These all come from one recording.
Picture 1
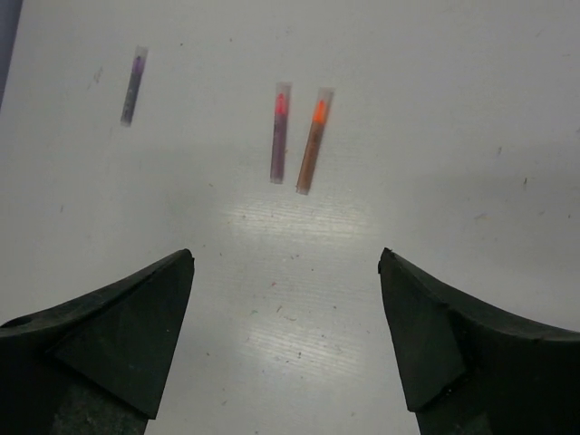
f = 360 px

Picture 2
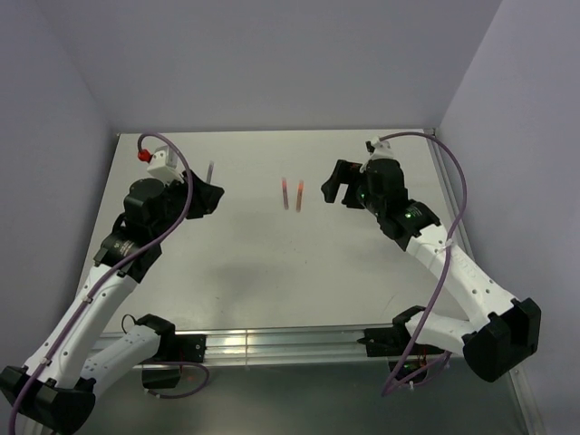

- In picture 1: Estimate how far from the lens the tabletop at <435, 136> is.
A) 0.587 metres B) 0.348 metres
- B)
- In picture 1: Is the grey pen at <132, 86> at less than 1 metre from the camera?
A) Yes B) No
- A)
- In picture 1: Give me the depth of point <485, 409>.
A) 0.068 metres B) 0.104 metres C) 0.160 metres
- A)
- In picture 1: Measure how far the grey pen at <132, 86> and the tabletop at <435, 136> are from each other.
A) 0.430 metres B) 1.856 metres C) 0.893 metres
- A)
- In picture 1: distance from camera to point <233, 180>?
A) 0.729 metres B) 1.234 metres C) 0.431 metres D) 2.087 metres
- C)
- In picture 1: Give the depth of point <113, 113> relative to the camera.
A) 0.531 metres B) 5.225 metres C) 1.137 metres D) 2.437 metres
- A)
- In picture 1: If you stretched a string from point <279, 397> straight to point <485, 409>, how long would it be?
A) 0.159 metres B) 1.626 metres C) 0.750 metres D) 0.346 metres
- D)
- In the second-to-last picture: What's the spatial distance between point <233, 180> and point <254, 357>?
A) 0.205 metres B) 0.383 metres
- A)
